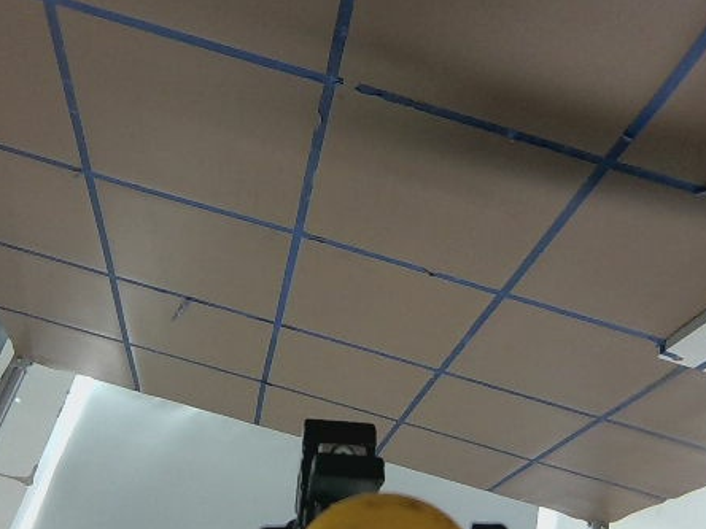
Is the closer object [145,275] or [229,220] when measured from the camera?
[229,220]

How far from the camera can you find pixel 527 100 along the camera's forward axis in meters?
0.593

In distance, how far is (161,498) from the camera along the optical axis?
92.77 inches

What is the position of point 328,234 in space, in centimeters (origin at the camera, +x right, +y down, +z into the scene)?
(-2.7, -3.3, 81.3)

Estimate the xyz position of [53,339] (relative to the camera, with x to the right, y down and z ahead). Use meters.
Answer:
(-0.527, 0.131, 1.279)

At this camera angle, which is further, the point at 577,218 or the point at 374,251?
the point at 374,251

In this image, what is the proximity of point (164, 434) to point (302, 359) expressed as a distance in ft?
4.879

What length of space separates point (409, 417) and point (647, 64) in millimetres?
793

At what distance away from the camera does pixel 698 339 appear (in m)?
0.804

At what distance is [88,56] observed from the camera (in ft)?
2.153

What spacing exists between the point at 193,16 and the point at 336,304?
1.453 ft

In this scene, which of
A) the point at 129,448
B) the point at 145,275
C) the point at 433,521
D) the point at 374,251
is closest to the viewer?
the point at 433,521

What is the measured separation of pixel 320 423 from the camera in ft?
0.930

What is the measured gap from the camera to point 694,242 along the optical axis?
69.4 centimetres

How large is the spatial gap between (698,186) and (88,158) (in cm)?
59.4

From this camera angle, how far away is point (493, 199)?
70.3 centimetres

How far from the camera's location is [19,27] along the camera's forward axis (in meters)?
0.644

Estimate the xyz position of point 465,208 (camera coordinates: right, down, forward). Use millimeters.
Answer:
(108, -54, 724)

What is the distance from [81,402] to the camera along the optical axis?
8.023ft

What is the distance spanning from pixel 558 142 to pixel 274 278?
0.420 m

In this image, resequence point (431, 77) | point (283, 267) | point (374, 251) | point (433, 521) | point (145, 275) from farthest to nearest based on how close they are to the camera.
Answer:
1. point (145, 275)
2. point (283, 267)
3. point (374, 251)
4. point (431, 77)
5. point (433, 521)

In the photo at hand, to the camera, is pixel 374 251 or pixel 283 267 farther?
pixel 283 267

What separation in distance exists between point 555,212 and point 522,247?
6.8 cm
